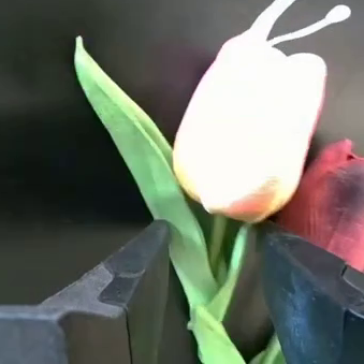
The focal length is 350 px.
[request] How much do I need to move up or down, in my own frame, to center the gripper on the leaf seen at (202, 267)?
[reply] The leaf seen at (202, 267) is 0.7 centimetres down.
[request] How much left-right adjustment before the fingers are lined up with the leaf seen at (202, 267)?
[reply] Approximately 0.4 centimetres left.
